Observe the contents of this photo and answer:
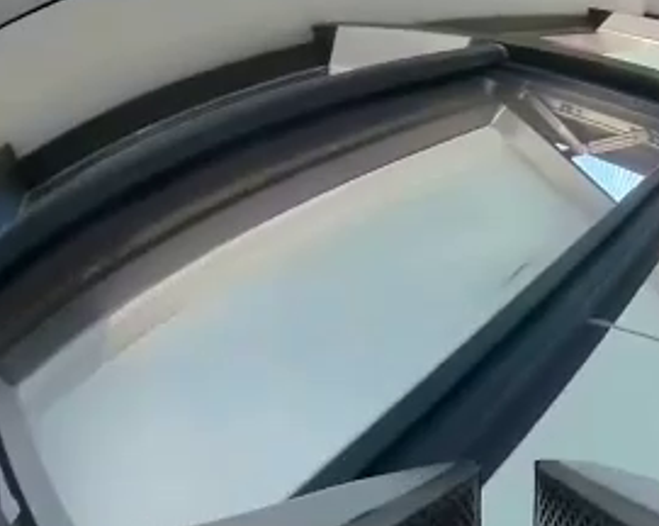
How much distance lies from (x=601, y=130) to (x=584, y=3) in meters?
1.935

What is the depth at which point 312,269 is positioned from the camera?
0.454m

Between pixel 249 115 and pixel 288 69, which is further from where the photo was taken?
pixel 288 69

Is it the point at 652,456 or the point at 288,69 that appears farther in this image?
the point at 288,69

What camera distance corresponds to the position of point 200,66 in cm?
103.6

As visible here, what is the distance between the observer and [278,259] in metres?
0.462

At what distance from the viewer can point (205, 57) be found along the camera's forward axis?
1027 millimetres

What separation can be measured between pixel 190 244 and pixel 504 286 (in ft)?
1.224

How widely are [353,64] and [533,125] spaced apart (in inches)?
23.92

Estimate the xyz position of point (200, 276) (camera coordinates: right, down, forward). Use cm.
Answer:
(-14.7, 1.4, 45.4)

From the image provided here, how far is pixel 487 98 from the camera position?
0.548m

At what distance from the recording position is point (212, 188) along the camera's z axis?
418 millimetres

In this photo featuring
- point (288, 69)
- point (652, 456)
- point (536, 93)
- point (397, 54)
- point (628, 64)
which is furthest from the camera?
point (288, 69)

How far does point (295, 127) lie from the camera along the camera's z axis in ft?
1.424

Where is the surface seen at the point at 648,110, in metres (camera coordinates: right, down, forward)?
(0.394, -0.221, 0.342)

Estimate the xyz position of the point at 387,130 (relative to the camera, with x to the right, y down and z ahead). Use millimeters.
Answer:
(68, -177, 486)

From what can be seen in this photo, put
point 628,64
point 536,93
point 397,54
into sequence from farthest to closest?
point 397,54 > point 536,93 > point 628,64

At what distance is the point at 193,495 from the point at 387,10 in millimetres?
1383

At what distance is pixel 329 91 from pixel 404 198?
170mm

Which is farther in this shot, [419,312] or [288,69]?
[288,69]

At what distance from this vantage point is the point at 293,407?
0.372 m

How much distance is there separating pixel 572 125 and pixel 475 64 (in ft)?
0.602

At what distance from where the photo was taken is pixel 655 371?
0.338 m
